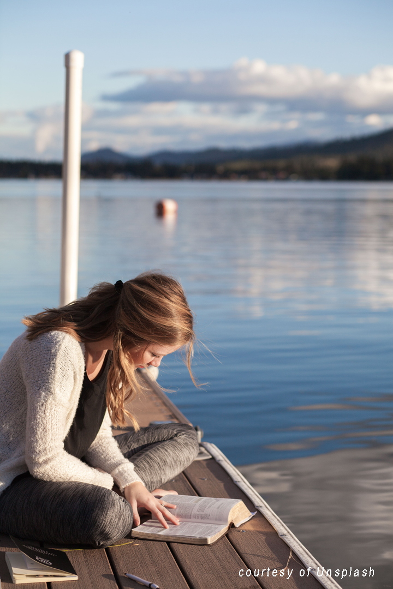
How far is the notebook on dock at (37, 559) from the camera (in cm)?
232.4
